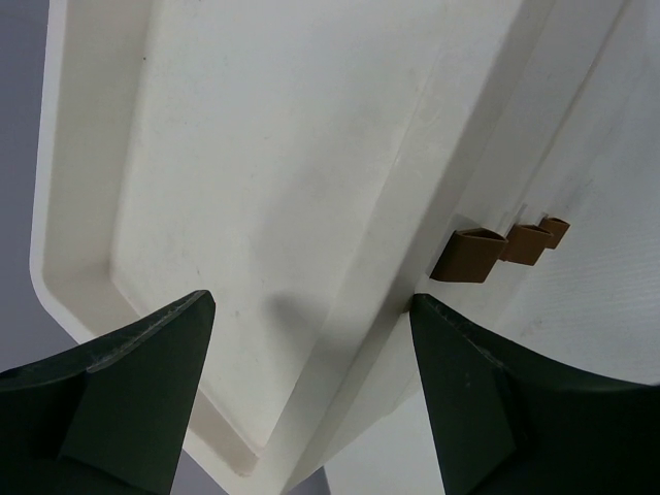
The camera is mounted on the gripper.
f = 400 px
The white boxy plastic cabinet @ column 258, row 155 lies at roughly 6.2 in from the camera.
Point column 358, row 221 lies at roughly 5.2 in from the camera.
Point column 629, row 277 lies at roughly 11.1 in from the camera.
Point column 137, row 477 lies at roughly 3.6 in from the camera.
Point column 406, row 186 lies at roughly 4.6 in from the camera.
